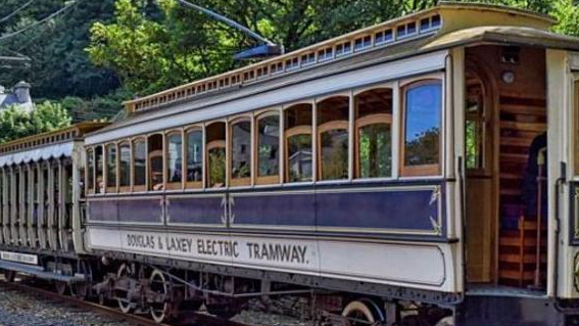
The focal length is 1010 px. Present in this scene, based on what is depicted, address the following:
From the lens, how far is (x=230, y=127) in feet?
37.1

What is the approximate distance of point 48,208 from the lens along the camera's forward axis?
18.6 meters

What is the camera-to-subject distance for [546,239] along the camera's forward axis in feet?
25.9

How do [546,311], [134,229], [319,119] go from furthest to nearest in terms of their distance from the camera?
1. [134,229]
2. [319,119]
3. [546,311]

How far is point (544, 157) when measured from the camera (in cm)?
803

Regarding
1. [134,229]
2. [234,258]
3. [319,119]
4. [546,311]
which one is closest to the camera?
[546,311]

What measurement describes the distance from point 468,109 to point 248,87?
3.48 meters

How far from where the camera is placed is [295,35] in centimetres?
2388

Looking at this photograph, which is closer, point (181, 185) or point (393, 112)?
point (393, 112)

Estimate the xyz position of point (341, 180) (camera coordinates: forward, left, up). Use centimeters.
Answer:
(908, -47, -16)

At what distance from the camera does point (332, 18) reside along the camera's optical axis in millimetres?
21926

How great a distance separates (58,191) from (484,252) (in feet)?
37.4

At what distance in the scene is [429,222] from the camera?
786 cm

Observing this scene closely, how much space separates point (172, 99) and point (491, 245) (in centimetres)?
734

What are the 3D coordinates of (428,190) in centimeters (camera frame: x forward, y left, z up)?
(789, -109, -22)

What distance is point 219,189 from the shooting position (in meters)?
11.6

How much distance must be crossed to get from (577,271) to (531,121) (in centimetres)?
145

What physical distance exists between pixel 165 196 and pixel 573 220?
6.78 m

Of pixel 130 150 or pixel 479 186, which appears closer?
pixel 479 186

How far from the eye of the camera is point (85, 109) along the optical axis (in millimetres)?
62137

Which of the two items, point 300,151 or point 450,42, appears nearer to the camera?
point 450,42

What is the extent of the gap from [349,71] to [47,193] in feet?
36.3

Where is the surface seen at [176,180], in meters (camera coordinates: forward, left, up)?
(12.91, 1.43, -0.22)
